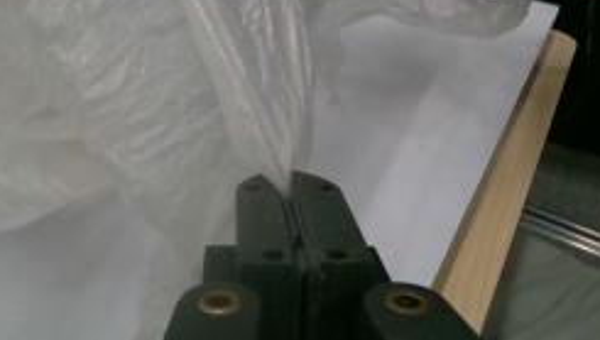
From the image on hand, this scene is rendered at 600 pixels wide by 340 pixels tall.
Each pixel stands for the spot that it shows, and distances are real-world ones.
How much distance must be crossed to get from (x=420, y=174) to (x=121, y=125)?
0.200 meters

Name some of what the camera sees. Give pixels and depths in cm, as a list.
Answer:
- plastic bag [104,74]: 13.9 cm

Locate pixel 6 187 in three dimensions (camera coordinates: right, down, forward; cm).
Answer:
(-10.8, 0.6, 18.4)

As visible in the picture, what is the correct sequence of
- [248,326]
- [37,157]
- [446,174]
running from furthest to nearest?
[446,174]
[37,157]
[248,326]

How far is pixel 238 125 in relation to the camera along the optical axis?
128 millimetres

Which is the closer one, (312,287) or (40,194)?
(312,287)

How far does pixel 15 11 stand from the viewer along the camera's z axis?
0.140 m

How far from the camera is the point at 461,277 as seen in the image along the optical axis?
26.0 cm

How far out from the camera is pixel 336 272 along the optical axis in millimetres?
80

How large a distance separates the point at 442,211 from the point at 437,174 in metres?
0.030

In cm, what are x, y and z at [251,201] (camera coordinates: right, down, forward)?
(-1.0, 0.6, 10.3)

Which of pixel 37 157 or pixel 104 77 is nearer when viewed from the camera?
pixel 104 77

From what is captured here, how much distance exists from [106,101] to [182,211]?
1.44 inches

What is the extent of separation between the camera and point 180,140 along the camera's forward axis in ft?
0.460

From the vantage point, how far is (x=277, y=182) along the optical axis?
12.2 cm

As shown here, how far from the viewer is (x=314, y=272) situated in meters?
0.081

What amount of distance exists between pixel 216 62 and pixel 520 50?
0.404 m

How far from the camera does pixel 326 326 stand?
8.0 centimetres
